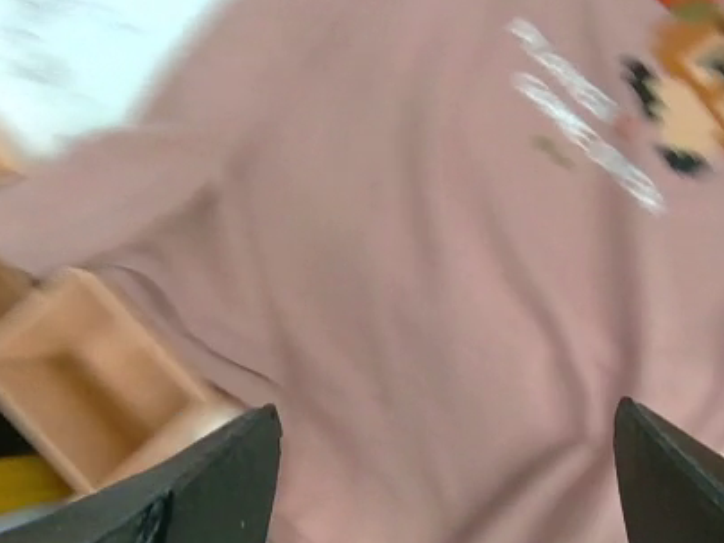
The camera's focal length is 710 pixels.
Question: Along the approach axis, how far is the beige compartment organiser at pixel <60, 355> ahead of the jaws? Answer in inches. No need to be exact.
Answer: 6 inches.

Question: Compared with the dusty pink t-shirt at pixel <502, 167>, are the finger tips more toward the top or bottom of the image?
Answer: Bottom.

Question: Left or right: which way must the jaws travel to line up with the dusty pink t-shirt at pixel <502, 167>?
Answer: Right.

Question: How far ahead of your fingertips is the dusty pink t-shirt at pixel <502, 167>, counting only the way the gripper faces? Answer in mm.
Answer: 263 millimeters.

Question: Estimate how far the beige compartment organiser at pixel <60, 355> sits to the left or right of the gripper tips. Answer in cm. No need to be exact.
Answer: Left by 21 centimeters.

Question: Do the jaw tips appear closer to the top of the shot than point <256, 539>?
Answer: Yes.

